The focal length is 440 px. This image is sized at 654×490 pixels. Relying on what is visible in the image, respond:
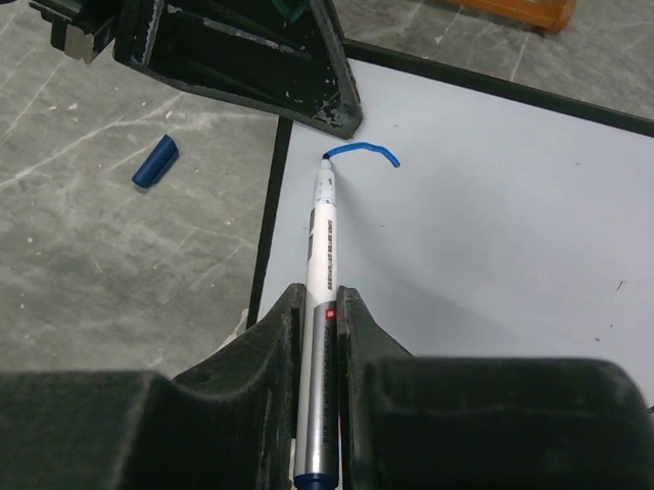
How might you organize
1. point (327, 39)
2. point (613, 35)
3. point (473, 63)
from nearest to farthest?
1. point (327, 39)
2. point (473, 63)
3. point (613, 35)

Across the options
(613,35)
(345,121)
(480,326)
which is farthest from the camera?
(613,35)

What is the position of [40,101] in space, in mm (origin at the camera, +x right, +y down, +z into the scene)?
(-209, -105, 327)

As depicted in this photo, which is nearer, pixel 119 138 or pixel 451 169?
pixel 451 169

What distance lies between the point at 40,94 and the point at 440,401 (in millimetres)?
385

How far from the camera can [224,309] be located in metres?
0.318

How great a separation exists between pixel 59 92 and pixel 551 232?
345mm

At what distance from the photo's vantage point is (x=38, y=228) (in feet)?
1.012

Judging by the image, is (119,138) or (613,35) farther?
(613,35)

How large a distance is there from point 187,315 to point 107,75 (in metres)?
0.194

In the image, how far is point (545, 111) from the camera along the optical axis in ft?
0.548

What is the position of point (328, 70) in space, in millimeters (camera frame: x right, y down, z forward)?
(1, -62, 158)

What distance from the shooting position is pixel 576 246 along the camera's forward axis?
0.696 ft

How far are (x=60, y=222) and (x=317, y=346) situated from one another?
26.7 centimetres

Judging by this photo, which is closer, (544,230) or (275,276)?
(544,230)

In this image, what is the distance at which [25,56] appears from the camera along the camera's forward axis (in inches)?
13.07

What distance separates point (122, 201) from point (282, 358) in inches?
10.47

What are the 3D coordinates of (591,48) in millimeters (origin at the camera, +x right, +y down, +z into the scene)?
(266, -198, 431)

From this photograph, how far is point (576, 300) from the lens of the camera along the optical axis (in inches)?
9.38

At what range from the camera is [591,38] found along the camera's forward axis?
435 millimetres

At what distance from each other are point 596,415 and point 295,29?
14.4 centimetres

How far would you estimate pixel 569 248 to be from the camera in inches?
8.39

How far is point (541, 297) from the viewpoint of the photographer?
23.8 centimetres
